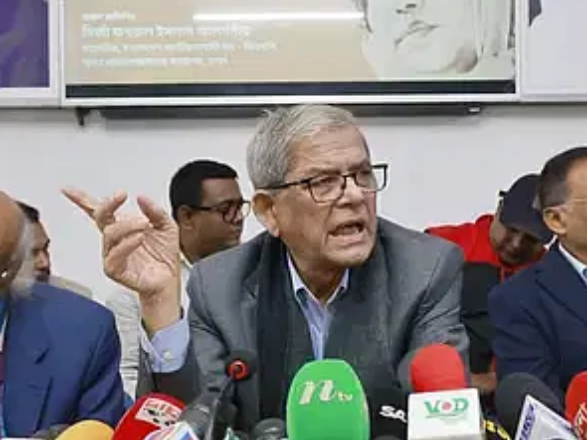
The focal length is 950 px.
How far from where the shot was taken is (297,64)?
342 centimetres

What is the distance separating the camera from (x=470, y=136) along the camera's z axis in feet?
11.6

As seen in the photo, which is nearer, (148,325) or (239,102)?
(148,325)

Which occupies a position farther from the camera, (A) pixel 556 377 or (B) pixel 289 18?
(B) pixel 289 18

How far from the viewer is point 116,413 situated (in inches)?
80.3

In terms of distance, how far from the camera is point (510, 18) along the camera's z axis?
3402 mm

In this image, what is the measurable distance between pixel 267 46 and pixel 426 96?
1.99ft

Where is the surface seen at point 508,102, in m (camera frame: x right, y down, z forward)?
(0.79, -0.43, 3.45)

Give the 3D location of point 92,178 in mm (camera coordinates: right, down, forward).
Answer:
(-744, -157, 3538)

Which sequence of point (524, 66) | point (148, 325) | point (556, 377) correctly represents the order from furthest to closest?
point (524, 66) → point (556, 377) → point (148, 325)

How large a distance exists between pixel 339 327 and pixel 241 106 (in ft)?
5.61

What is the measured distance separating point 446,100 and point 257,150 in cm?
159

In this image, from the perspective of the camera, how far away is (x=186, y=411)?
4.00 ft

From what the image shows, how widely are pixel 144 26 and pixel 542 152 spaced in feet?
5.08

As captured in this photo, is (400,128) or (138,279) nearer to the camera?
(138,279)

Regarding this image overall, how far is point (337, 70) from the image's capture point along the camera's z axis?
3417mm

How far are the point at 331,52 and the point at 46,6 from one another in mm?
1029

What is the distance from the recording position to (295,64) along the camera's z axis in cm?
342

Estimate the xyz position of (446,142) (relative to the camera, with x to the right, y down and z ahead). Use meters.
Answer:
(0.58, -0.29, 3.54)

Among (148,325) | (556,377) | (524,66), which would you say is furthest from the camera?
(524,66)

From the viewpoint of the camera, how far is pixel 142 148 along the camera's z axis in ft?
11.6

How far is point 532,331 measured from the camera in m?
2.22

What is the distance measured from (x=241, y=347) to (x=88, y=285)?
184 centimetres
